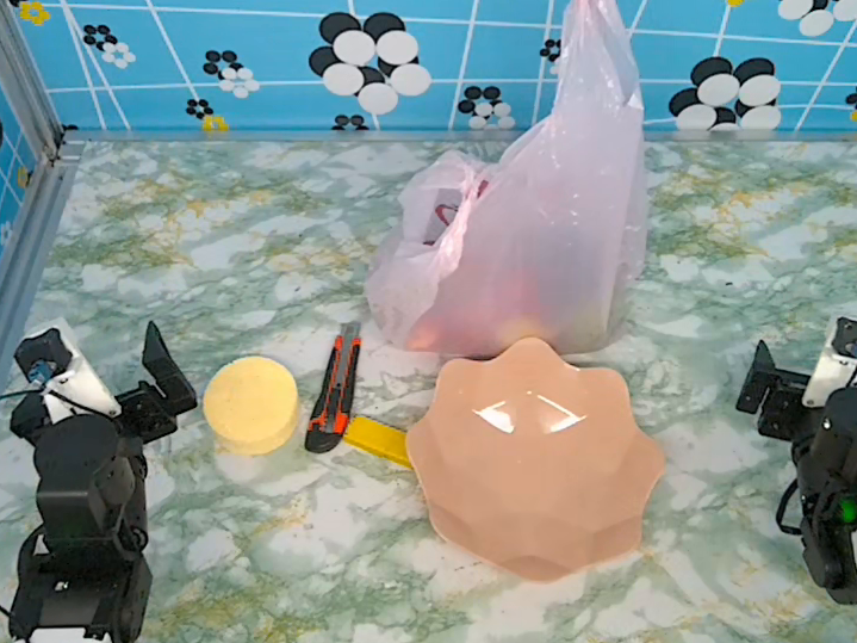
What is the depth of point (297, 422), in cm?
94.8
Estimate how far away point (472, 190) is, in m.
0.69
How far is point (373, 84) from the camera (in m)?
1.22
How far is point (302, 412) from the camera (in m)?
0.96
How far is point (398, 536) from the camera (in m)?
0.88
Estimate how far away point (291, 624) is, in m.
0.83
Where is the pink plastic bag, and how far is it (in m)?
(532, 242), 0.901 m
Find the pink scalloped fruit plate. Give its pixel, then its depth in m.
(529, 461), 0.927 m
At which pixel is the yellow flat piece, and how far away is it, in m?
(371, 437), 0.938 m
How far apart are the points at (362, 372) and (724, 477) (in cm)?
40.3
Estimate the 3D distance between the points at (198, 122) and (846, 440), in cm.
91.6
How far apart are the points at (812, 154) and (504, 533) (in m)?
0.70
